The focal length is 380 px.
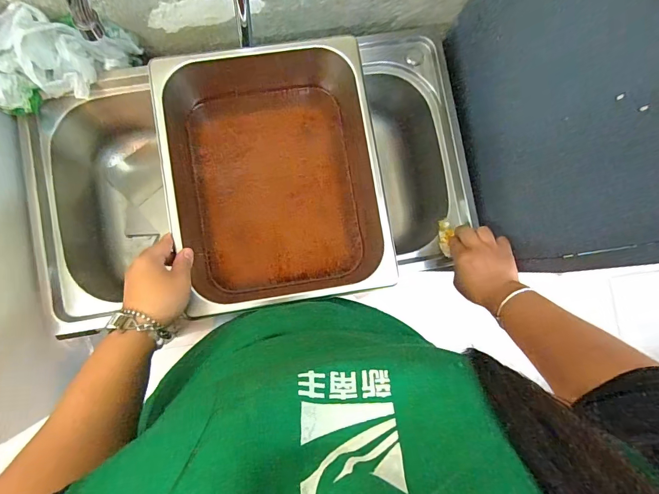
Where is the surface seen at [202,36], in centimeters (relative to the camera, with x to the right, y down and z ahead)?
(-21.4, -35.3, 62.3)

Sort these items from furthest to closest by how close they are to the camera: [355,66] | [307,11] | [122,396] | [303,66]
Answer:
[307,11], [303,66], [355,66], [122,396]

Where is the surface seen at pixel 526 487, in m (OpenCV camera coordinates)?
(0.072, 0.089, 0.149)

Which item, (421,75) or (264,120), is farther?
(421,75)

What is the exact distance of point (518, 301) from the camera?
48.1cm

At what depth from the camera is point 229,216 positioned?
1.813 ft

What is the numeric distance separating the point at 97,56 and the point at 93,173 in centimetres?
20.7

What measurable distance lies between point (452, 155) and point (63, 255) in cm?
63.6

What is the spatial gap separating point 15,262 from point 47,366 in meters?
0.167

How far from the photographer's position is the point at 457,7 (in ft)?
2.209

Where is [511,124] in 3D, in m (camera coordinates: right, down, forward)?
(0.260, -0.178, 0.579)

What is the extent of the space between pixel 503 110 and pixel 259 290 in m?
0.449

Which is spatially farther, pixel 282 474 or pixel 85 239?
pixel 85 239

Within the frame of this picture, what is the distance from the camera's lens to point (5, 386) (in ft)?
1.549

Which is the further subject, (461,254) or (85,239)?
(85,239)

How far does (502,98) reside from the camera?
590mm

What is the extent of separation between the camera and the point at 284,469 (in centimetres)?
16.2

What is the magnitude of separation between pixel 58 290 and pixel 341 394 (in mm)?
542

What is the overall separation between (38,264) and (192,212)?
0.812ft

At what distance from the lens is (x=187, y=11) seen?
1.812ft

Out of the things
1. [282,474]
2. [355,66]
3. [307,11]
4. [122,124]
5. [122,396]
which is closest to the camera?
[282,474]

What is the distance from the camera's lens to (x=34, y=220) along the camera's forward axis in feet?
1.765

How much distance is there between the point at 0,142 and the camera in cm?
52.5
